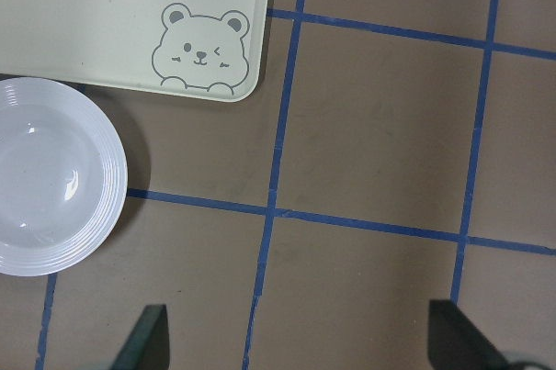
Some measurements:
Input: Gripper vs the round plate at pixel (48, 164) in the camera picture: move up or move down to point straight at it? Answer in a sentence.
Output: It has to go up to point at the round plate at pixel (48, 164).
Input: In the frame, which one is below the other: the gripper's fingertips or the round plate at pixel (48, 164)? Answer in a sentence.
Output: In the frame, the gripper's fingertips are below the round plate at pixel (48, 164).
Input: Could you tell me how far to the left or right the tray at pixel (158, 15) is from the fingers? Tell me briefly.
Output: Just about 13.8 cm to the left.
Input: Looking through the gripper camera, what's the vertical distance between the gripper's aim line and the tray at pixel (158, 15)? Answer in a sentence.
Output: Nudge it 18.8 cm up.
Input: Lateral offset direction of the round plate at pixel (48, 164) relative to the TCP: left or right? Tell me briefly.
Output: Left, no doubt.
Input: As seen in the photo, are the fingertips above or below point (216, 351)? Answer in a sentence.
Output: The fingertips appear above point (216, 351) in the photo.
